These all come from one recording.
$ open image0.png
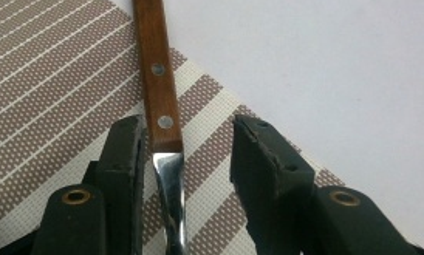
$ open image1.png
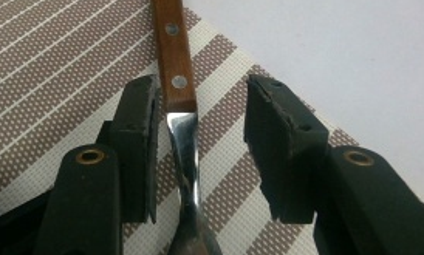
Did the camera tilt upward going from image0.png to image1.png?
no
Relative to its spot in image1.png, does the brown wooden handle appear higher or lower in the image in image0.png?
lower
